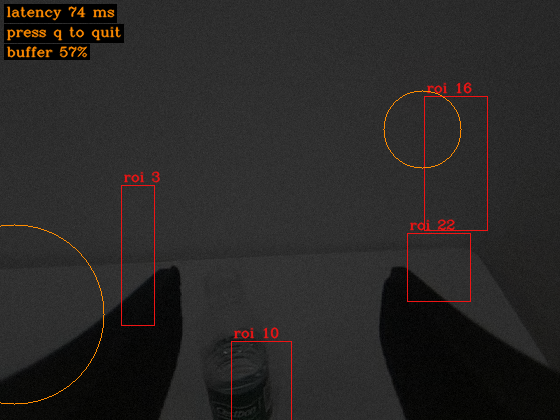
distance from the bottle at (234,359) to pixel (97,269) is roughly 15.2 in
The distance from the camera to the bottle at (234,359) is 13.7 in.
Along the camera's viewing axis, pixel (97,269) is 25.6 in out.
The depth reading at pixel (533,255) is 26.3 in.
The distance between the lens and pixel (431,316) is 3.5 in.
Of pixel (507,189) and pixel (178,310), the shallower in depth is pixel (178,310).
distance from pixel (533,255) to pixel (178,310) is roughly 27.3 in
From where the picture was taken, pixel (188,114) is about 22.4 in away.
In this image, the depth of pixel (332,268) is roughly 24.1 in.
